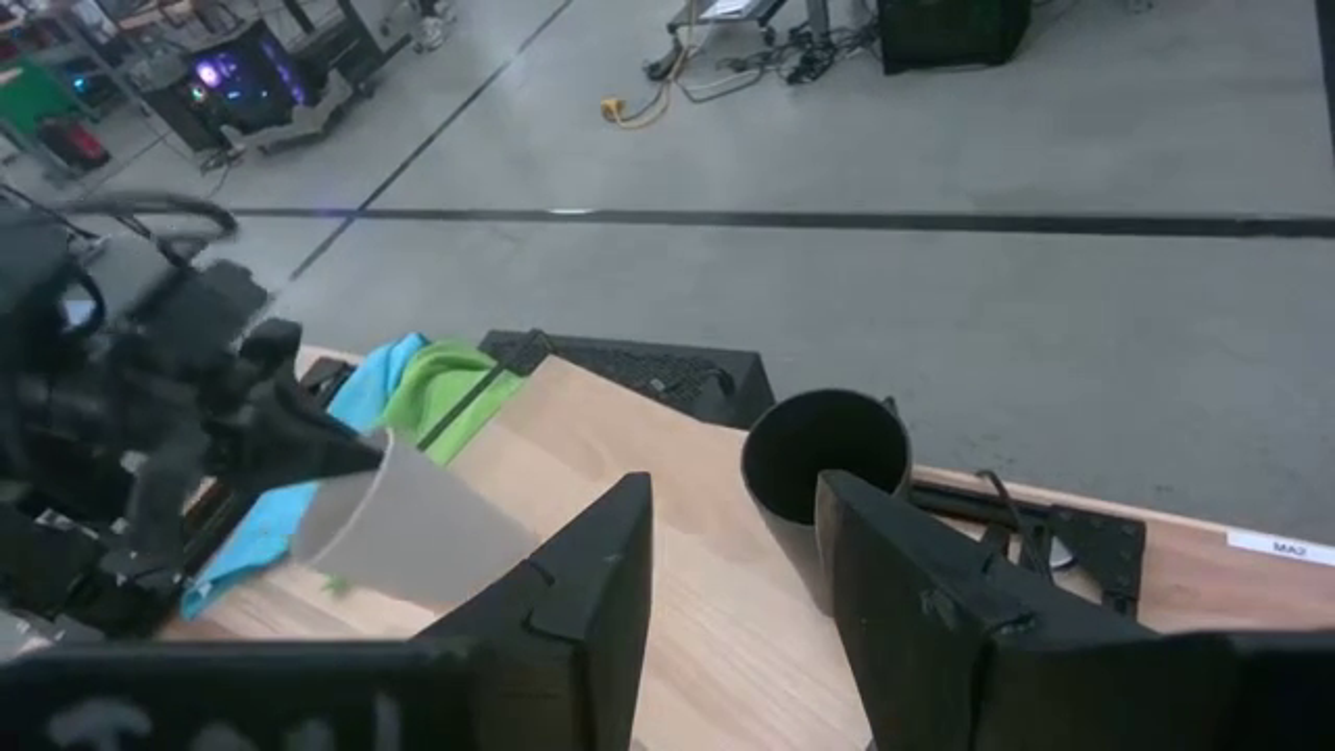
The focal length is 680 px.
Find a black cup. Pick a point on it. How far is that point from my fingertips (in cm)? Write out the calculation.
Where the fingertips would meet: pixel (736, 496), depth ≈ 10.9 cm
Black cup: pixel (827, 428), depth ≈ 34.3 cm
Forward = object depth − fingertip depth = 34.3 − 10.9 = 23.4 cm
Right of the fingertips ≈ 6.9 cm
Down from the fingertips ≈ 0.6 cm
Straight-line distance = √(forward² + right² + down²) = √(23.4² + 6.9² + 0.6²) = 24.4 cm
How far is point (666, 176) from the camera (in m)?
2.732
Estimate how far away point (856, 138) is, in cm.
246.1
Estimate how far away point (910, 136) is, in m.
2.359
